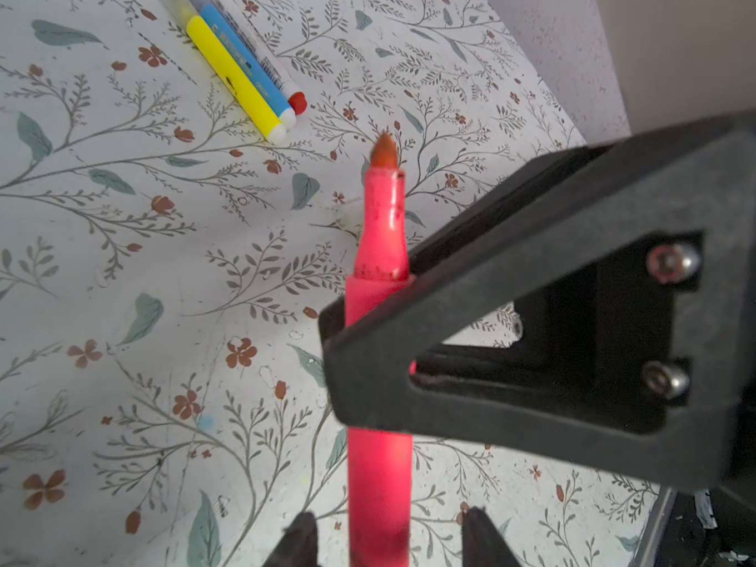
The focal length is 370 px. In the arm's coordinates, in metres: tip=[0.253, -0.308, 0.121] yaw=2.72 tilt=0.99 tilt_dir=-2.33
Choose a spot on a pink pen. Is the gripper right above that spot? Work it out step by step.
Pink pen: pixel (378, 496)
Spot straight below the gripper: (392, 532)
Error right in the picture ≈ -0.009 m
Error up in the picture ≈ 0.007 m
Picture right, in the arm's axes = (cos(yaw), sin(yaw)) = (cos(2.72), sin(2.72)) = (-0.912, 0.409)
Picture up, in the arm's axes = (-sin(yaw), cos(yaw)) = (-0.409, -0.912)
Move = error right × picture right + error up × picture up = -0.009 × (-0.912, 0.409) + 0.007 × (-0.409, -0.912) = (0.005, -0.010) m
Goal = tip + move = (0.253, -0.308) + (0.005, -0.010) = (0.258, -0.318) m
Length of the move = √(0.005² + (-0.010)²) = 0.011 m
Lined up (within 0.02 m)? 0.011 < 0.02, so yes
